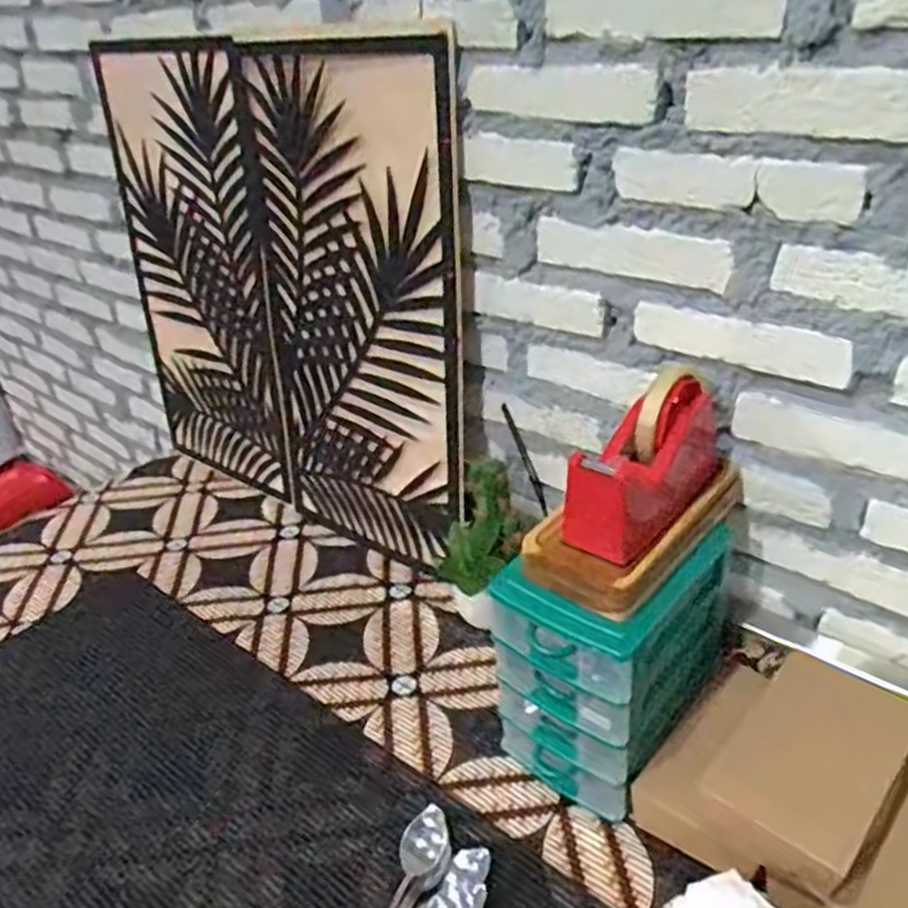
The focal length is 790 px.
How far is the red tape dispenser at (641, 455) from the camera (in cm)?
63.2
